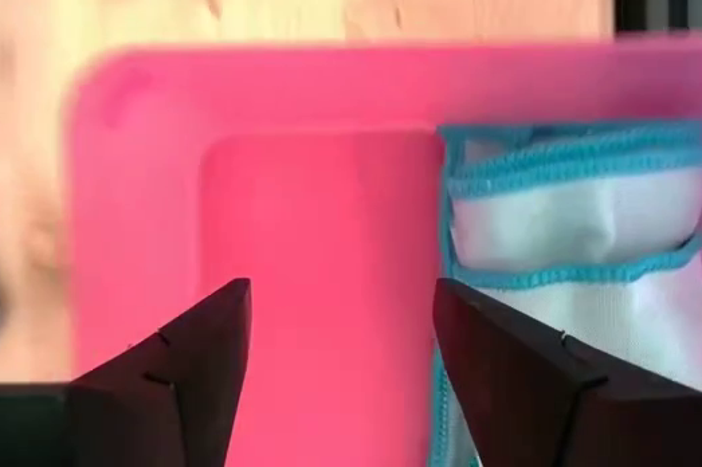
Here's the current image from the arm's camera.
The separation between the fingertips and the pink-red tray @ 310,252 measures 6.8cm.
